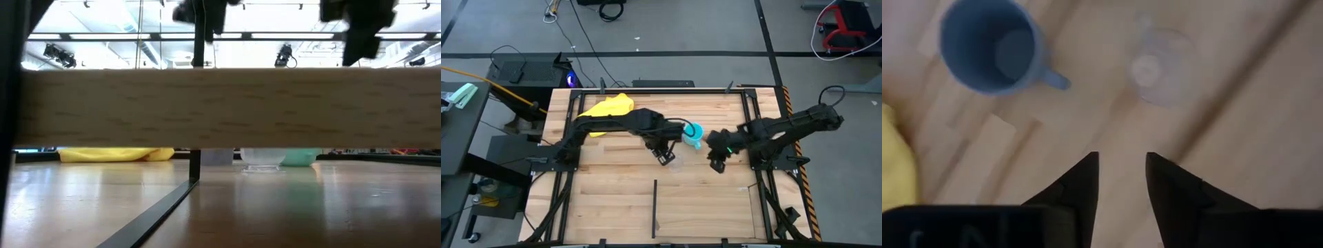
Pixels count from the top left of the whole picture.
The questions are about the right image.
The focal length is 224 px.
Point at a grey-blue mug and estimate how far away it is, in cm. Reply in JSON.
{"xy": [990, 44], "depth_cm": 26.2}
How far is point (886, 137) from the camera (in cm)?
27.3
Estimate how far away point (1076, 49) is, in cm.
28.8
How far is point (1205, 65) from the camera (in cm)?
29.9
